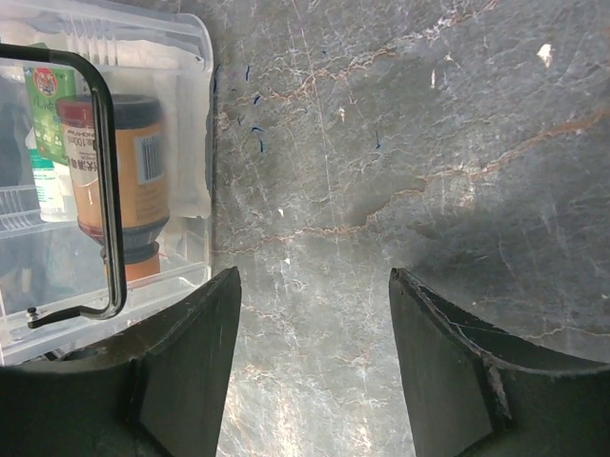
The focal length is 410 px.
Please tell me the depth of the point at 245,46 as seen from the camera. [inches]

Close to 7.6 inches.

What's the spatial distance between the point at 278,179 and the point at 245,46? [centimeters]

Around 6.4 centimeters, point to point.

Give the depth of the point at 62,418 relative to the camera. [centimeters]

5.2 centimeters or so.

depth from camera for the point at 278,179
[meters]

0.193 meters from the camera.

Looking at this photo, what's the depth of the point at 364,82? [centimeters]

The point at 364,82 sits about 15.1 centimeters away.

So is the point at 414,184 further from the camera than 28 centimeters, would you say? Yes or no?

no

